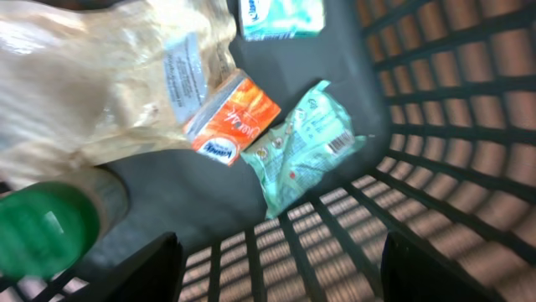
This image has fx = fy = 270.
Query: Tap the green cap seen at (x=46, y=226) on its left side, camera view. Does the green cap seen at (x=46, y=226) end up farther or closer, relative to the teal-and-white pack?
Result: closer
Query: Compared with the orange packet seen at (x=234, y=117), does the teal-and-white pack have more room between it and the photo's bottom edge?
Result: yes
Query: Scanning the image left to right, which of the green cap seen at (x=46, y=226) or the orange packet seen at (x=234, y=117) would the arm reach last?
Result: the orange packet
